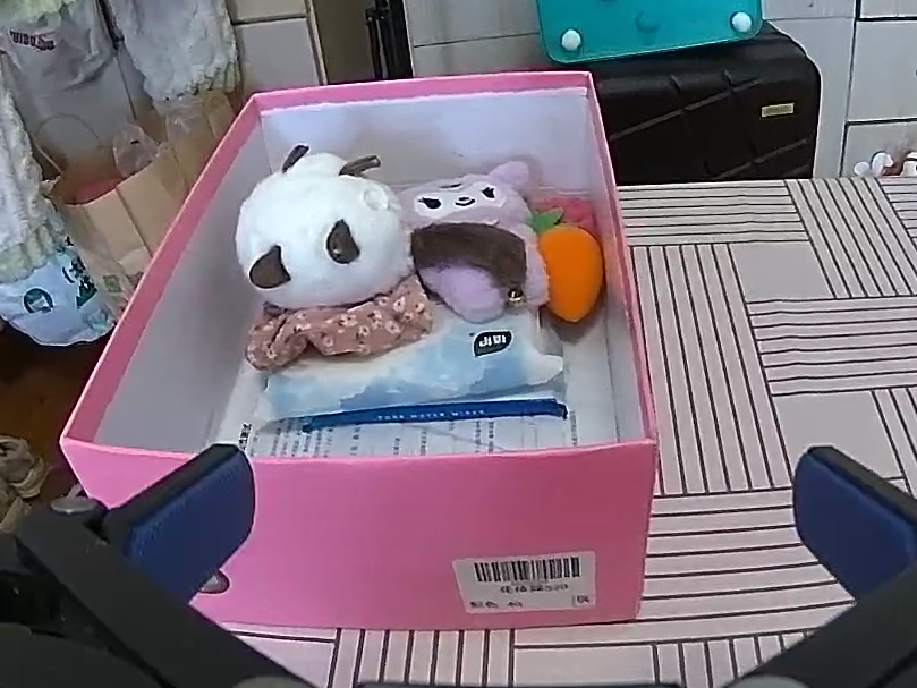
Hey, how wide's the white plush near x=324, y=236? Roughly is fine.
Around 8cm, I'd say.
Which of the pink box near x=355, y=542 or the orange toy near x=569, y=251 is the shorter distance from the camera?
The nearer one is the pink box.
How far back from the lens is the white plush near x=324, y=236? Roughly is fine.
Looks like 37cm.
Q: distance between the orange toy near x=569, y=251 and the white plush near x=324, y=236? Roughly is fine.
Roughly 13cm in a straight line.
